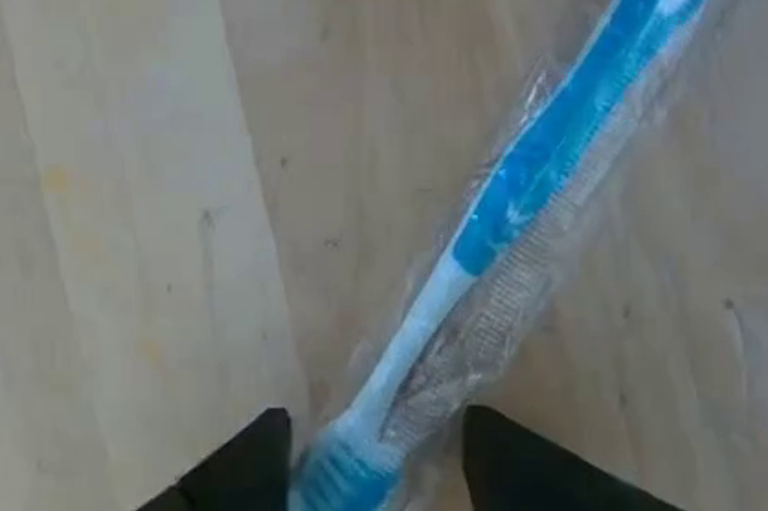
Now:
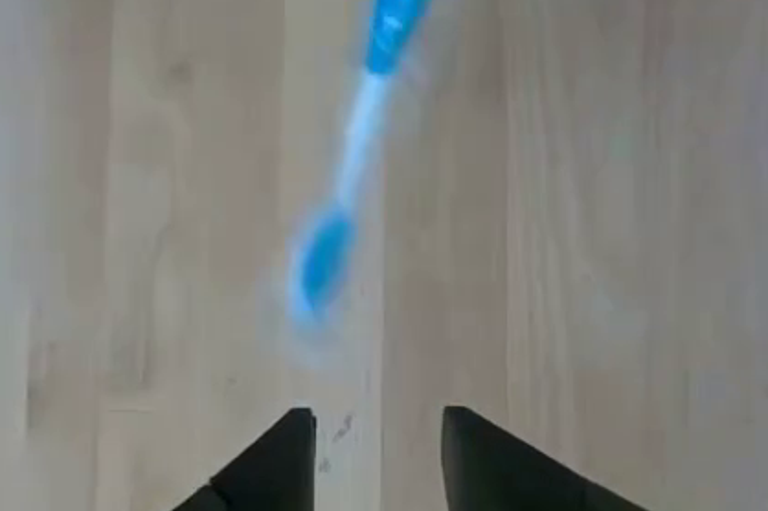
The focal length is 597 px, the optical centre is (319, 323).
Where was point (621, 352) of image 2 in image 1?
out of view
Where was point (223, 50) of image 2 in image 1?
out of view
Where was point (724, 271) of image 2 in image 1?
out of view
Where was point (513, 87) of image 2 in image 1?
out of view
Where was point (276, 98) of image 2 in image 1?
out of view
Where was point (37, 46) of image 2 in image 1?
out of view
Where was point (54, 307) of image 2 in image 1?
out of view
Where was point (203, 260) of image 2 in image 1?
out of view
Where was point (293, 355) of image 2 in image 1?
out of view
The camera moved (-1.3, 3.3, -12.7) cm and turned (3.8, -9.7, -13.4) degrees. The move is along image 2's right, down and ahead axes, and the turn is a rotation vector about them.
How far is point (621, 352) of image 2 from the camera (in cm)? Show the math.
Match in image 1: out of view, so can't triangulate
Estimated depth ≈ 20.2 cm
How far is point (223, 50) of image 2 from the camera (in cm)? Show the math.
Match in image 1: out of view, so can't triangulate
Estimated depth ≈ 27.0 cm
